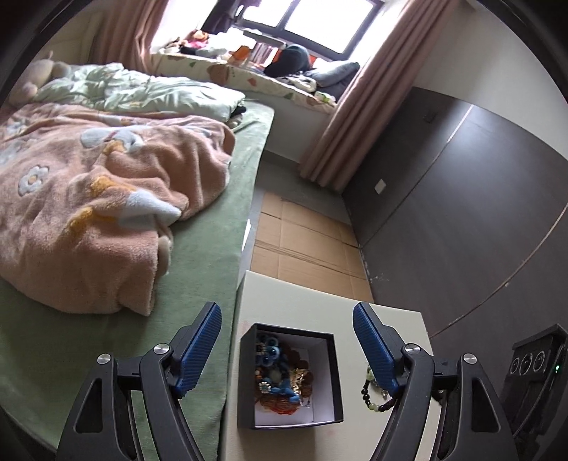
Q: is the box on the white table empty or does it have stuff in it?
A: has stuff in it
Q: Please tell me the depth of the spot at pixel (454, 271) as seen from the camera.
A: Roughly 69.6 cm
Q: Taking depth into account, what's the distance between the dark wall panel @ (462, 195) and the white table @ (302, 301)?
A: Roughly 91.2 cm
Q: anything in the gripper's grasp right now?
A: no, nothing
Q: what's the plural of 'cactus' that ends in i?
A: cacti
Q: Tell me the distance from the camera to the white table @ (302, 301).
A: Roughly 34.9 cm
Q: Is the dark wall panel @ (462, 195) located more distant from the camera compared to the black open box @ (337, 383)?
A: Yes
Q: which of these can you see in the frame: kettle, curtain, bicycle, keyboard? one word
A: curtain
